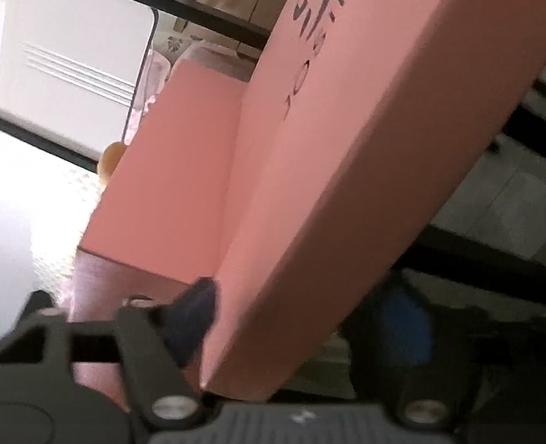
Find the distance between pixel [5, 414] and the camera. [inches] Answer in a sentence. The depth of pixel [5, 414] is 2.0 inches.
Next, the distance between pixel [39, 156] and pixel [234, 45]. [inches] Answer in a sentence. The estimated distance from pixel [234, 45] to pixel [39, 156] is 41.9 inches.
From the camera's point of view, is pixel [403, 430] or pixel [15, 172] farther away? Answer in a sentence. For pixel [15, 172] versus pixel [403, 430], the deeper object is pixel [15, 172].
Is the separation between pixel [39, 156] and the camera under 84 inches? yes
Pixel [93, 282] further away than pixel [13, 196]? no
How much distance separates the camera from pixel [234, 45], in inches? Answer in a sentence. The distance between the lens and pixel [234, 45] is 39.4 inches.
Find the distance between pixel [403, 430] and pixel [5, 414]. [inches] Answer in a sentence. In the real scene, pixel [403, 430] and pixel [5, 414] are separated by 2.3 inches, point to point.
